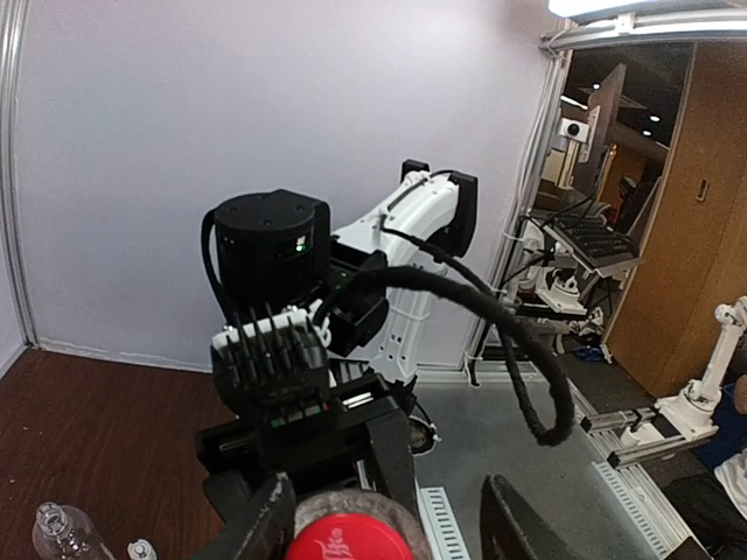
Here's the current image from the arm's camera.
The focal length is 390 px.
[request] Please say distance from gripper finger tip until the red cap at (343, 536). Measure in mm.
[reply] 24 millimetres.
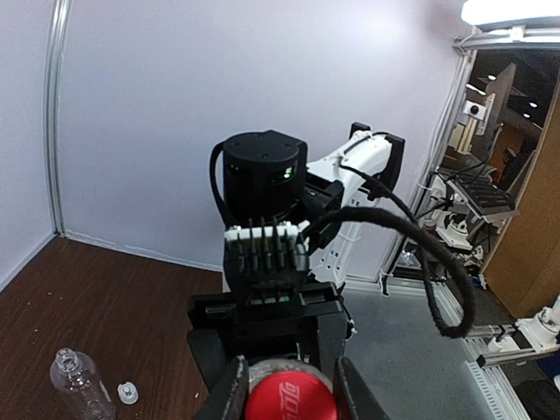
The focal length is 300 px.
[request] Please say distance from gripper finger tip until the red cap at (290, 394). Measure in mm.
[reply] 19 millimetres.
